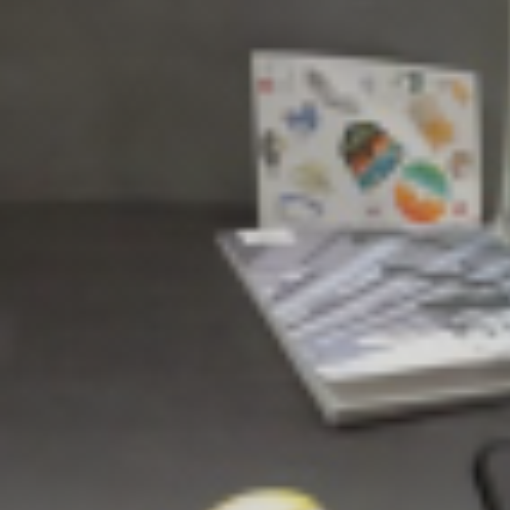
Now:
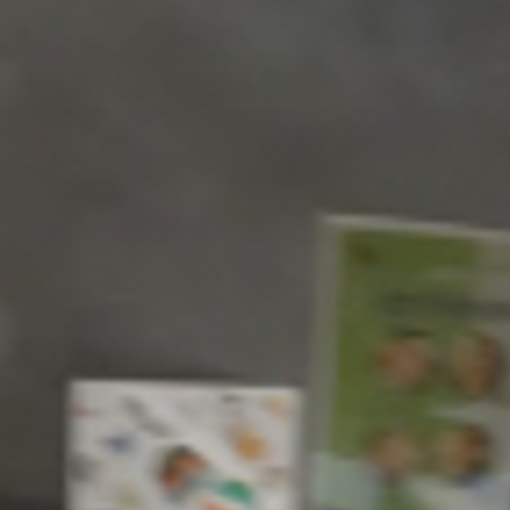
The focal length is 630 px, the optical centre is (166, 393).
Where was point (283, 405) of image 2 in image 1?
[464, 89]
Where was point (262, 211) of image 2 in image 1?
out of view
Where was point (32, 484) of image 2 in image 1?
[193, 186]
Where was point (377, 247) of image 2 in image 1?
out of view
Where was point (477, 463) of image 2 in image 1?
out of view
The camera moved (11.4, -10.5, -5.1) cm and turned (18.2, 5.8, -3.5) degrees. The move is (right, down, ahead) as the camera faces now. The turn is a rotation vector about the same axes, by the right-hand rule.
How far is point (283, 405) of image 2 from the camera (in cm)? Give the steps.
Match in image 1: (464, 89)
Lens distortion: too large to triangulate
Depth by eye ≈ 60.6 cm
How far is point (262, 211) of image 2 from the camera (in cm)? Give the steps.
Match in image 1: out of view, so can't triangulate
Depth by eye ≈ 56.9 cm
